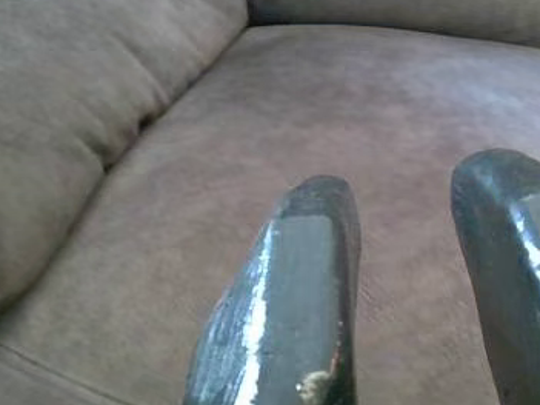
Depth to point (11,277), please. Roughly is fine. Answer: Maybe 29 cm.
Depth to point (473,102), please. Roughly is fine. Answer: Maybe 44 cm.
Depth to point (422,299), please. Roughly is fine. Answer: Maybe 30 cm.
